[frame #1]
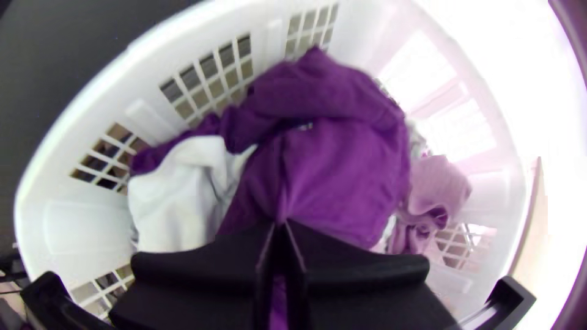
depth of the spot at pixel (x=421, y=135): 0.289 m
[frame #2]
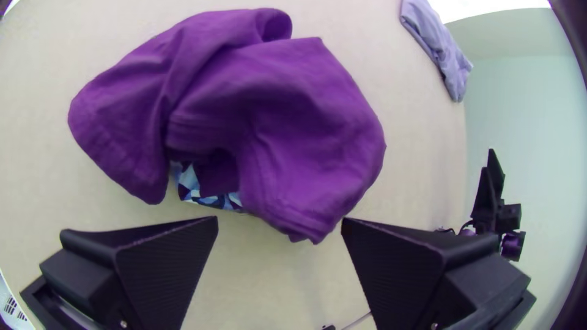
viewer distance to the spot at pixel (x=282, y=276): 0.249 m
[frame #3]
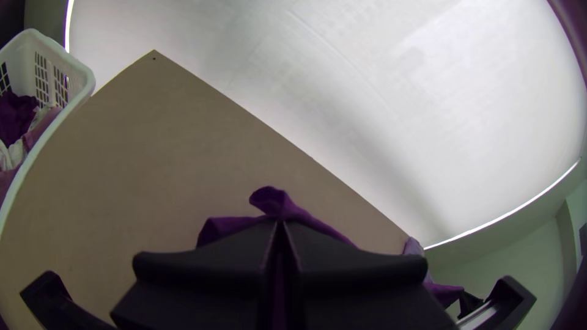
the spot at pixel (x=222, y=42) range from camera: 0.343 m
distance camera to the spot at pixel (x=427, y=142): 0.430 m
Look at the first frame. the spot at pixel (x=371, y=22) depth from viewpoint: 0.234 m
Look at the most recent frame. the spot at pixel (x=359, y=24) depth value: 0.278 m
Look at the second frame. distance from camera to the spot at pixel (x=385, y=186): 0.307 m
